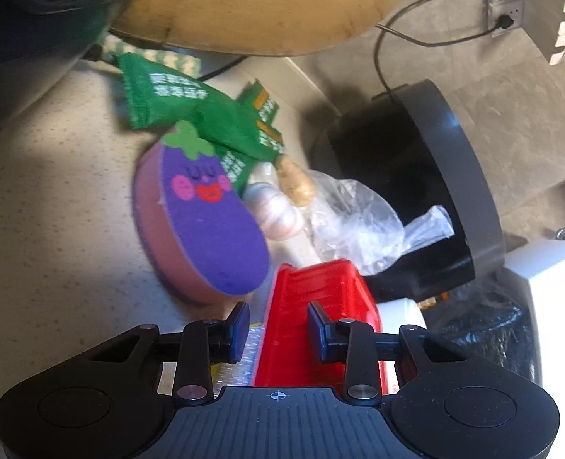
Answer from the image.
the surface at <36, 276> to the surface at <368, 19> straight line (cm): 32
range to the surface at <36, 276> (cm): 9
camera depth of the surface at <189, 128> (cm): 16
